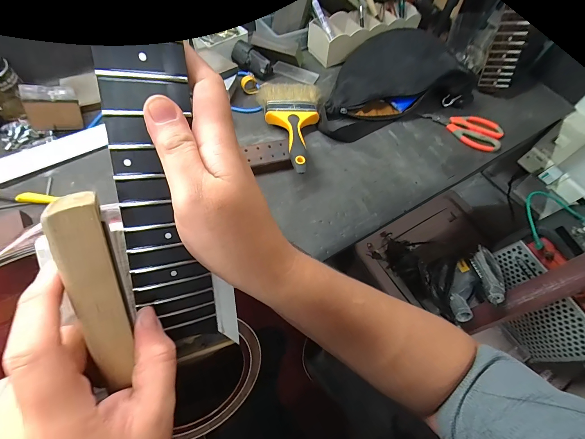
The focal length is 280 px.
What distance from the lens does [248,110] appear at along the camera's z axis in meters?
0.549

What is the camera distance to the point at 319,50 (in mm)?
646

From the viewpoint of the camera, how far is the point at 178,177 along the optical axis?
169 millimetres

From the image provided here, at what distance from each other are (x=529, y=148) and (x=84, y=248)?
2.966 ft

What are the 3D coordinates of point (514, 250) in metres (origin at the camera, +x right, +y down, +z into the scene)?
(0.512, 0.071, 0.651)

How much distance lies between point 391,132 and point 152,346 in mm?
534

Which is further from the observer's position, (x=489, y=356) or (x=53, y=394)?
(x=489, y=356)

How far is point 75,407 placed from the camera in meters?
0.142

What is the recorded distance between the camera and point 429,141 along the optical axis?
0.548 meters

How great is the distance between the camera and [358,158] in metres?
0.519

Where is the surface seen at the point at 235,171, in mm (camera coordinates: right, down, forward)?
(-36, -30, 177)

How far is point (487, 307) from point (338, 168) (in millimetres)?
484

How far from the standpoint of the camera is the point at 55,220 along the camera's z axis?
0.143m

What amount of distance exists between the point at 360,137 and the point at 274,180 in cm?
19.7

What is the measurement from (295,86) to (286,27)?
0.730 feet

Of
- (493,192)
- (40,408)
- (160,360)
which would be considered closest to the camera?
(40,408)

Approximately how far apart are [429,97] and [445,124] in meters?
0.064

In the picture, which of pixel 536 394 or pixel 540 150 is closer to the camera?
pixel 536 394

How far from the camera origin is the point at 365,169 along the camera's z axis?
0.503 meters

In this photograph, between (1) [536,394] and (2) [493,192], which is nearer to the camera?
(1) [536,394]

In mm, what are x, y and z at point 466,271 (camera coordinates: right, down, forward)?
(413, 124, 671)

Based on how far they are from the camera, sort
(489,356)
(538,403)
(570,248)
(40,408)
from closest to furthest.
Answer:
(40,408) → (538,403) → (489,356) → (570,248)

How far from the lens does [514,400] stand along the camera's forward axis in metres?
0.228
